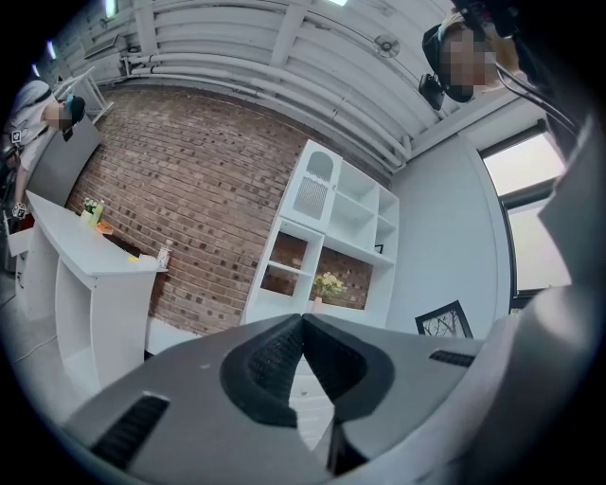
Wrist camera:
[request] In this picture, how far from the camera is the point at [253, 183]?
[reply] 103.9 centimetres
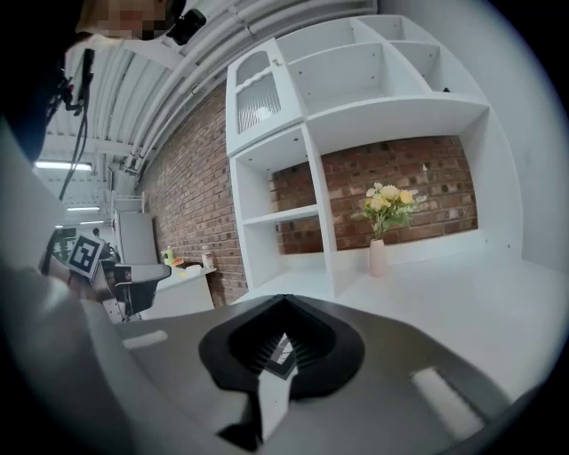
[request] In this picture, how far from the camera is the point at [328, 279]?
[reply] 32.6 centimetres
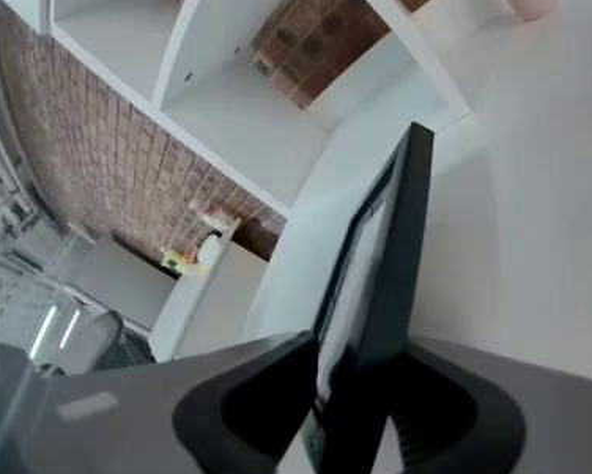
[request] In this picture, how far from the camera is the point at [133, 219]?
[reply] 147.6 centimetres
